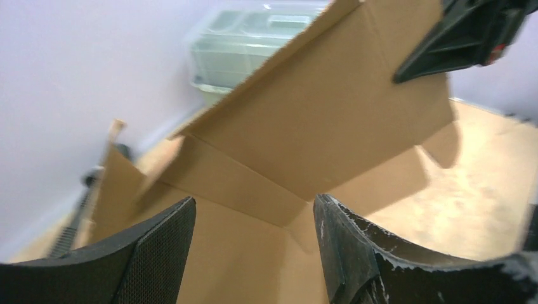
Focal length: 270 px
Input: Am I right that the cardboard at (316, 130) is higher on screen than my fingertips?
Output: Yes
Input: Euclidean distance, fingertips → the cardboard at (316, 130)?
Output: Roughly 0.161 meters
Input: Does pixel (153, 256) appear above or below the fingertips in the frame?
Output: Below
